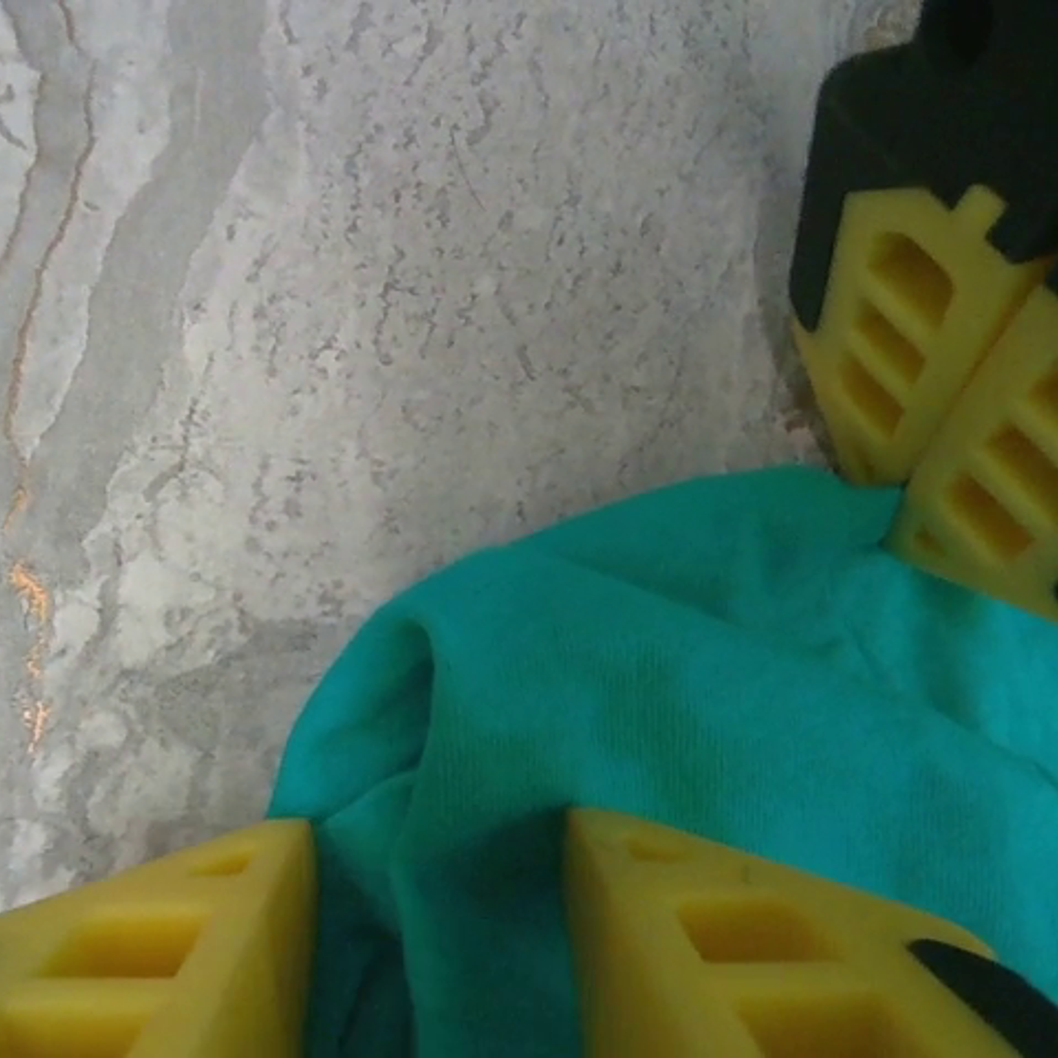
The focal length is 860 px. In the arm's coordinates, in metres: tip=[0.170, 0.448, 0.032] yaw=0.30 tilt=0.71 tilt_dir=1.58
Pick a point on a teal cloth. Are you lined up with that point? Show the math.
Teal cloth: pixel (708, 655)
Spot straight below the gripper: (440, 855)
Error right in the picture: about 0.033 m
Error up in the picture: about 0.021 m
Picture right, in the arm's axes = (cos(yaw), sin(yaw)) = (cos(0.30), sin(0.30)) = (0.955, 0.296)
Picture up, in the arm's axes = (-sin(yaw), cos(yaw)) = (-0.296, 0.955)
Move = error right * picture right + error up * picture up = 0.033 * (0.955, 0.296) + 0.021 * (-0.296, 0.955) = (0.025, 0.030) m
New position = tip + move = (0.170, 0.448) + (0.025, 0.030) = (0.195, 0.478) m
Length of the move = sqrt(0.025^2 + 0.030^2) = 0.039 m
Lined up (within 0.02 m)? 0.039 >= 0.02, so no
